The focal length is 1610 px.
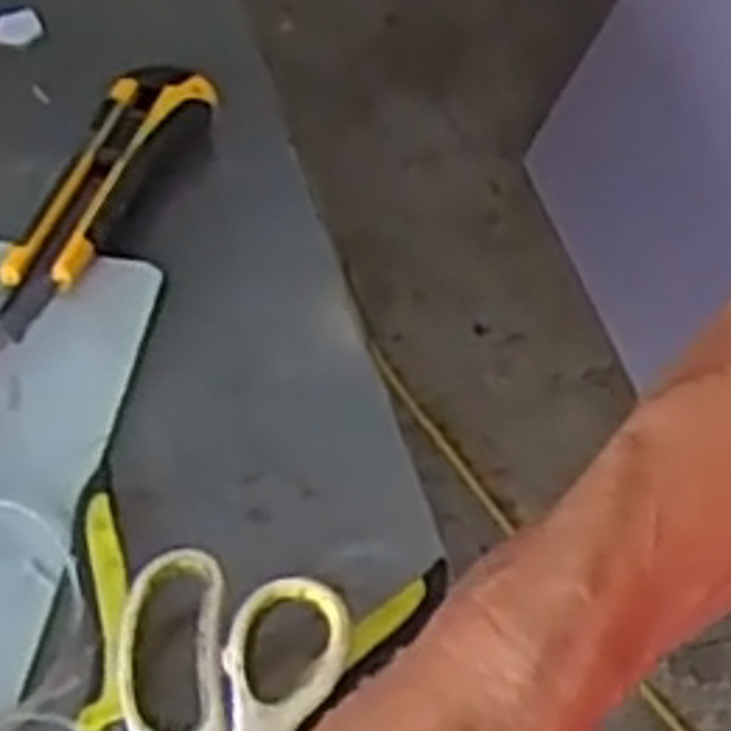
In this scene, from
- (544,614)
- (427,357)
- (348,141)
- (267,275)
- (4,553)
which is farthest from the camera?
(348,141)

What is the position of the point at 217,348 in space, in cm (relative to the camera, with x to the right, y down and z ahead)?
(-5.9, -0.6, 64.6)

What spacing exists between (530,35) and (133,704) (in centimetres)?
143.1

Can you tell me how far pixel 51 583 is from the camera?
0.573 metres

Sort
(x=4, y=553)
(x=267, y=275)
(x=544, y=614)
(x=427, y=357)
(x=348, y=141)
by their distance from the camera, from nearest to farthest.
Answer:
(x=544, y=614)
(x=4, y=553)
(x=267, y=275)
(x=427, y=357)
(x=348, y=141)

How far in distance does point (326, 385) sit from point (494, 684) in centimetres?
34.9

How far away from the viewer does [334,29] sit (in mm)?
1876

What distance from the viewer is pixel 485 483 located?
1.504 m

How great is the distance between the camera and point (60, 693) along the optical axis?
0.537 m

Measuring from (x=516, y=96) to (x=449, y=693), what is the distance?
5.038 feet

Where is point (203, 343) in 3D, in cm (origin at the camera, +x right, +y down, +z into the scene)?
(-6.4, -0.9, 64.7)

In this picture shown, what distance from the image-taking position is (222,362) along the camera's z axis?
642 millimetres

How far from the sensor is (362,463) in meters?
0.613

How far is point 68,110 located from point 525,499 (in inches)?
34.06

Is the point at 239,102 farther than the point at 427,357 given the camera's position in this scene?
No

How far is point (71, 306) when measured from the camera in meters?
0.636

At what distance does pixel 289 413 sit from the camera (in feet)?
2.067

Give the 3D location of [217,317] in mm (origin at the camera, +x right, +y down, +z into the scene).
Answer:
(-60, -19, 657)

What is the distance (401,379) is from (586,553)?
1262mm

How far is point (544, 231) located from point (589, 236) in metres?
0.047

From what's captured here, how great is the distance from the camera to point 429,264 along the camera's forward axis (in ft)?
5.420

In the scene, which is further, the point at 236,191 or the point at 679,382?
the point at 236,191

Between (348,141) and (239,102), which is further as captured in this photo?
(348,141)
